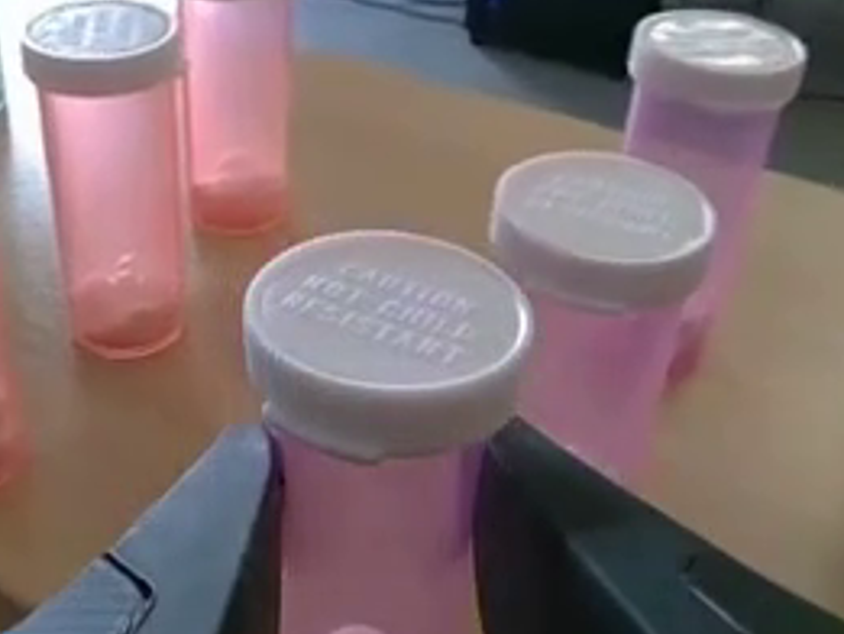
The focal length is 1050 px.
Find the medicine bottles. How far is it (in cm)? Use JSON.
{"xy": [118, 185], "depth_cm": 17.9}
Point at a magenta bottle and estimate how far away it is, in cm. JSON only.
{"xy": [376, 512], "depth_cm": 9.5}
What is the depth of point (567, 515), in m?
0.081
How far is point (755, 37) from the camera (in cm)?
16.7
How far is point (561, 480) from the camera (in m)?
0.089
